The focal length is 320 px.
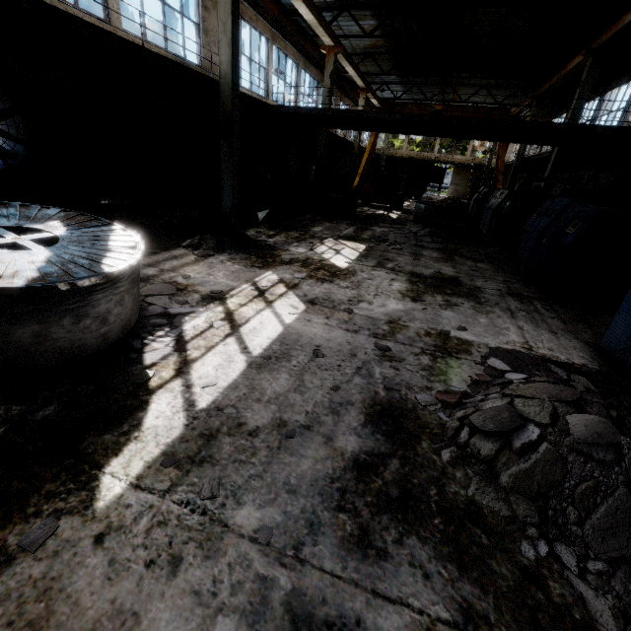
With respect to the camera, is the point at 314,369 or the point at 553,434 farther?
the point at 314,369

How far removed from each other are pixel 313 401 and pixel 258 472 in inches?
33.5

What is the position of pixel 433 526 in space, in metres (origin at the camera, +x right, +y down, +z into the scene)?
(0.73, 1.31, 1.96)

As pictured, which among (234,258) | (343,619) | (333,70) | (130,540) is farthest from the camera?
(333,70)

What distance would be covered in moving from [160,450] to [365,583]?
5.12 ft

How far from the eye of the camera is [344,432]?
2.58 metres

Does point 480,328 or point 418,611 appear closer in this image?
point 418,611

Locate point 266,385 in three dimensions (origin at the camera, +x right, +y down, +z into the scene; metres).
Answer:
(-0.47, 0.67, 3.01)

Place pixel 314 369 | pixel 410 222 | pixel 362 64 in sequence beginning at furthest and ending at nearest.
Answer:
pixel 362 64 → pixel 410 222 → pixel 314 369

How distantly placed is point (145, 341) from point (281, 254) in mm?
4329

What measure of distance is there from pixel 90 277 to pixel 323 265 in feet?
15.5

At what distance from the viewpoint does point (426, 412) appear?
114 inches

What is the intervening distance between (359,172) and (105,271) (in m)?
26.8

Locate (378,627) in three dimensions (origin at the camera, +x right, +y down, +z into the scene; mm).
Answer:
(297, 1481, 1497)

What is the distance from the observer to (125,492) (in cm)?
196

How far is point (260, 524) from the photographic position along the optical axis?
187 cm

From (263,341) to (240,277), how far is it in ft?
7.46

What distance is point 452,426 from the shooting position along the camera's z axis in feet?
8.73

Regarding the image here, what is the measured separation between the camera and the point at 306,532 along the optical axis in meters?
1.85

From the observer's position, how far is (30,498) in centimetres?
187

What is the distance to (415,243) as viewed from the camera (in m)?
10.3

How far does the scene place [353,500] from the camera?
6.76 feet

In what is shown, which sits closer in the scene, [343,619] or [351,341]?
[343,619]
